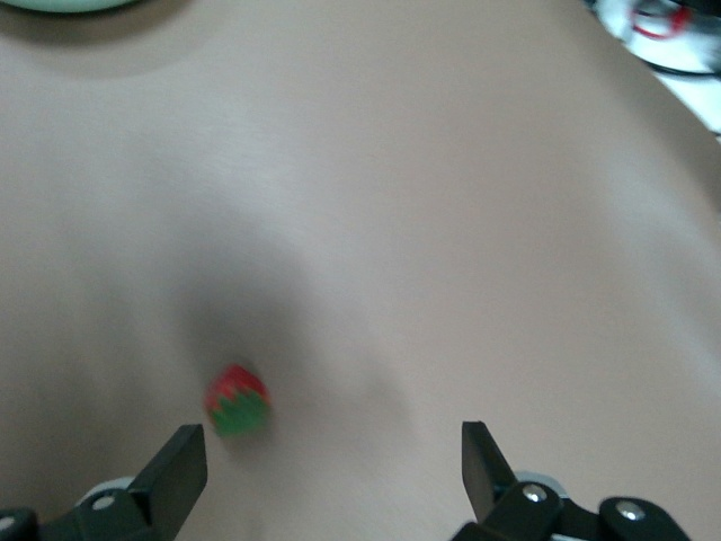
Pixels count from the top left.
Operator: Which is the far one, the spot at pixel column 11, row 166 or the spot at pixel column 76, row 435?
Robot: The spot at pixel column 11, row 166.
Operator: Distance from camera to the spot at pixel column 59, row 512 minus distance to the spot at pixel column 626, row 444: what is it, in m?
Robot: Around -0.035 metres.
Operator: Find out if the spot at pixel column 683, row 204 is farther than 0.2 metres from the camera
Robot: Yes.
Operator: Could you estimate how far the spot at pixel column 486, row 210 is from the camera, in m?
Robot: Around 0.286 metres.
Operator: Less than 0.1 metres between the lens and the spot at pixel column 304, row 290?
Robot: No.
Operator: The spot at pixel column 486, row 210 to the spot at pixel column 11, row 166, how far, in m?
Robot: Around 0.301 metres.
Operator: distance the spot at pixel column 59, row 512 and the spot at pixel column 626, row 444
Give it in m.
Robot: Around 0.298 metres.
